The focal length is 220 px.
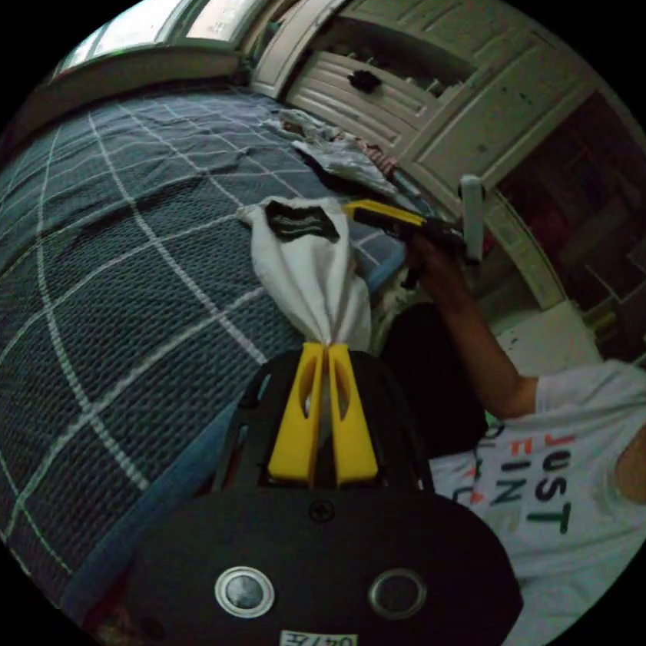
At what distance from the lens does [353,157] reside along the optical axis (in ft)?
2.564

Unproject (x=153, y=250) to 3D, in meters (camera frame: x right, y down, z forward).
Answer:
(-0.265, -0.120, 0.272)

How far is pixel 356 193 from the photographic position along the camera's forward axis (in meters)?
0.747

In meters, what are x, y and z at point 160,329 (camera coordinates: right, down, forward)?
(-0.200, 0.004, 0.223)

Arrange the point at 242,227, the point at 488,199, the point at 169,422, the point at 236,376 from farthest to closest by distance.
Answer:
the point at 488,199, the point at 242,227, the point at 236,376, the point at 169,422

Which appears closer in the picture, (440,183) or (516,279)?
(440,183)

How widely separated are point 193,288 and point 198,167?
0.422 meters

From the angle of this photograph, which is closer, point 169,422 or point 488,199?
point 169,422

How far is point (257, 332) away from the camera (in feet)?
0.937

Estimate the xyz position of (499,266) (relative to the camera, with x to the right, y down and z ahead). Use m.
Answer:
(1.389, -0.480, 1.358)

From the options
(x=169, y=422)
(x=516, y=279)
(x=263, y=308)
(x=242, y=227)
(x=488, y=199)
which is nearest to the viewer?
(x=169, y=422)

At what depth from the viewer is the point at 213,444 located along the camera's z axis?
0.622ft

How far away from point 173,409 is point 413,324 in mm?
449

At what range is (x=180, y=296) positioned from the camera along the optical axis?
0.841 ft

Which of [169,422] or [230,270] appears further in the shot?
[230,270]

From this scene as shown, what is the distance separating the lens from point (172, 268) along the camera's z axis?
0.899ft

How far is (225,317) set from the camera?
0.276m

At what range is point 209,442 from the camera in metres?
0.189

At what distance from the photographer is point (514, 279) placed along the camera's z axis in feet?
4.362

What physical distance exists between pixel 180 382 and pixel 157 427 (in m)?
0.057

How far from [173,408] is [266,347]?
137 mm

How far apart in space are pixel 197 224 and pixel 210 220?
28mm

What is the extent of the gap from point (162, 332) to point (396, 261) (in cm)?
58.4
